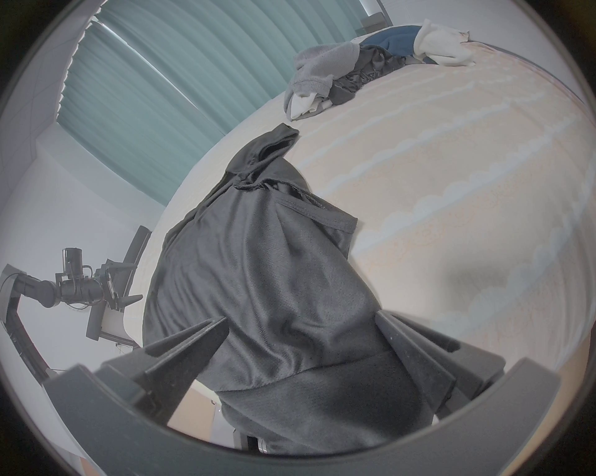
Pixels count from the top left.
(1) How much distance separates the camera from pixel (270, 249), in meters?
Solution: Around 0.158 meters
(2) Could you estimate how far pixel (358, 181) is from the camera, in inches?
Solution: Around 5.7 inches
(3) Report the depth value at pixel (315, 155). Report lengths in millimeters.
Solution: Around 210 millimeters
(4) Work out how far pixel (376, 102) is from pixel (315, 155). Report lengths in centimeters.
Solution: Around 15.5 centimeters
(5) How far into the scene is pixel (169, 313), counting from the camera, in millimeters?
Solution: Around 221 millimeters
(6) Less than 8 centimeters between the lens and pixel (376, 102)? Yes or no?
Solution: No
